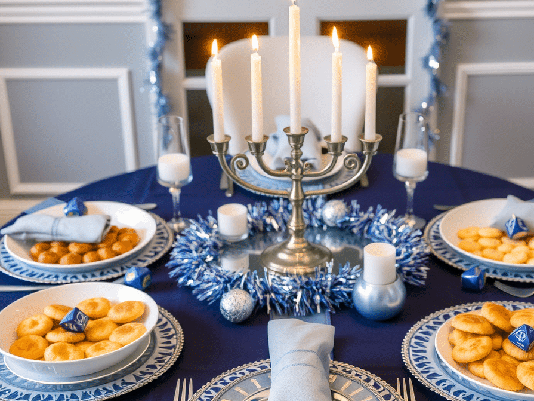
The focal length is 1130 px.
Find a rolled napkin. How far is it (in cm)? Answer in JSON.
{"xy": [300, 394], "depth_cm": 151.4}
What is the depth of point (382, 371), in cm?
165.9
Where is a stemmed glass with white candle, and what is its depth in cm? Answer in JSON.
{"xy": [173, 164], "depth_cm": 205.3}
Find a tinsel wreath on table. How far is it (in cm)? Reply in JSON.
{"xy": [295, 287], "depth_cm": 181.1}
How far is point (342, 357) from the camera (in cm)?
169.5
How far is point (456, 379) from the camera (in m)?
1.61
